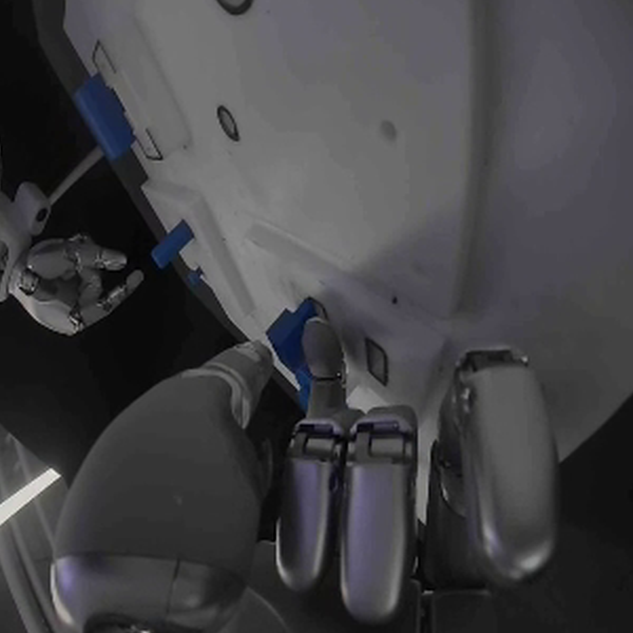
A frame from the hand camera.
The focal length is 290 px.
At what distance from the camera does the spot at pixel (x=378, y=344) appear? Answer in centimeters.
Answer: 11.4 cm
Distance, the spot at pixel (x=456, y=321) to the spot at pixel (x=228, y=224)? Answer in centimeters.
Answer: 15.7 cm
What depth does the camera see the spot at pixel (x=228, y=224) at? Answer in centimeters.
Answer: 19.1 cm
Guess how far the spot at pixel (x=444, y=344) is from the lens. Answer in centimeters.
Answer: 9.5 cm
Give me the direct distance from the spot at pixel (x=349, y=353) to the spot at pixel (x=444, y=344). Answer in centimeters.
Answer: 5.5 cm
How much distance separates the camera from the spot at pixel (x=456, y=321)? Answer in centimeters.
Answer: 8.6 cm
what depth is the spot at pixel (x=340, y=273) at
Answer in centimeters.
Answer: 12.1 cm
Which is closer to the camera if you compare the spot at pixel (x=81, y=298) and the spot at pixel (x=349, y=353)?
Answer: the spot at pixel (x=349, y=353)
